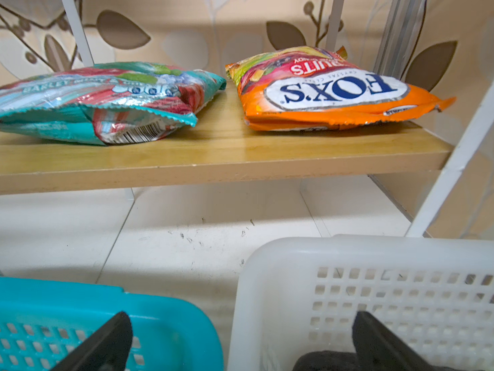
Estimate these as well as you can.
Euclidean distance to the orange packet at column 331, row 93 from fingertips (mm) = 136
fingers to the white basket at column 400, row 258 forward along the approach axis (mm) = 49
the teal packet at column 79, row 100 horizontal side vs hand = left
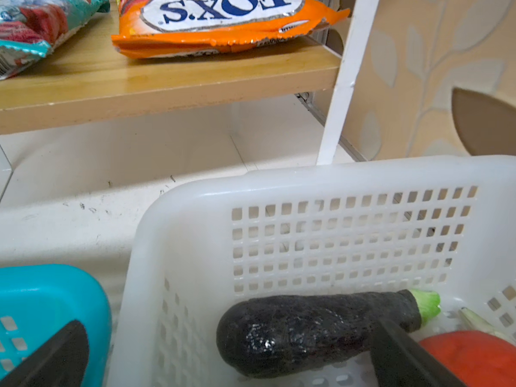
Euclidean distance to the dark eggplant at column 311, row 334 from fingertips (mm) = 97
